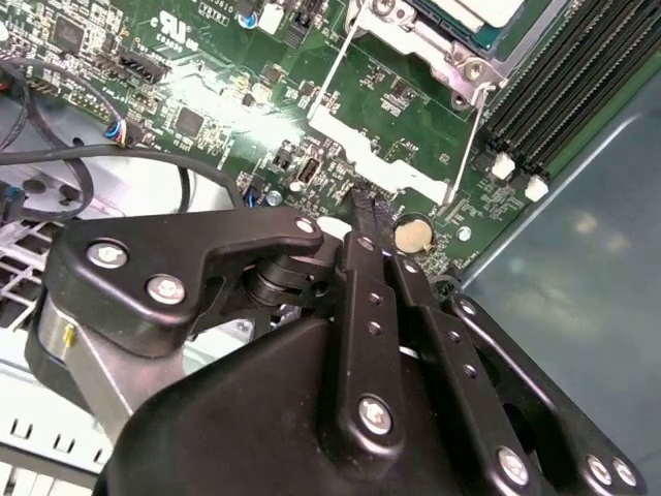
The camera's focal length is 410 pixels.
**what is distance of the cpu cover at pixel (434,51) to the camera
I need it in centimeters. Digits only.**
16.7

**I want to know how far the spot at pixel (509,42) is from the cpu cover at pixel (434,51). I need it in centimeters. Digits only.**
3.1

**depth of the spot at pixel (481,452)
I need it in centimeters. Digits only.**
6.5

